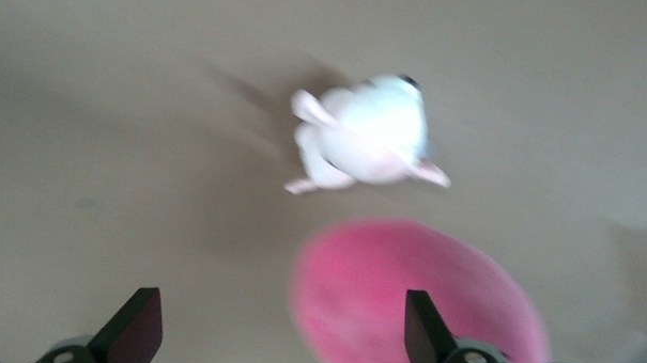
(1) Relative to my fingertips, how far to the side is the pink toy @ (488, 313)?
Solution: Right by 4 inches.
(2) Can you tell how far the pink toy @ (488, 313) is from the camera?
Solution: 8 inches.
